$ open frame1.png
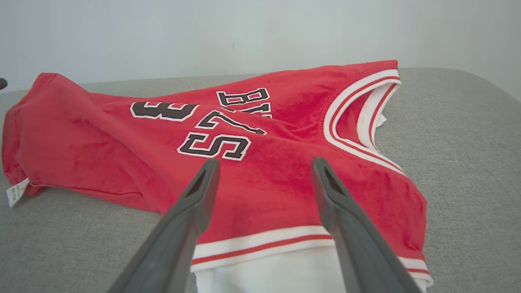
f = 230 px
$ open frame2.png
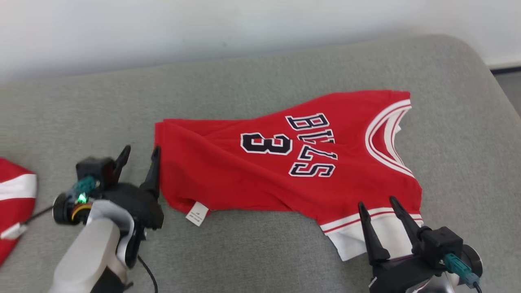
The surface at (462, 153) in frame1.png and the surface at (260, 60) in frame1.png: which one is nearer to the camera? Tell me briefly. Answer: The closer one is the surface at (462, 153) in frame1.png.
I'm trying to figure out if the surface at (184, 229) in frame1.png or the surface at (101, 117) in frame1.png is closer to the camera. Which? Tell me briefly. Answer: That's the surface at (184, 229) in frame1.png.
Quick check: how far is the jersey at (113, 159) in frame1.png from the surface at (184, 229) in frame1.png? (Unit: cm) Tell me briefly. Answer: Estimated: 18.0 cm.
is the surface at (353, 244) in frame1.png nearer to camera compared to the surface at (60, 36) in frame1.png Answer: yes
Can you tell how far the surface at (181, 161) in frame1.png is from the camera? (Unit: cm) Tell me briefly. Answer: Looks like 19.9 cm.
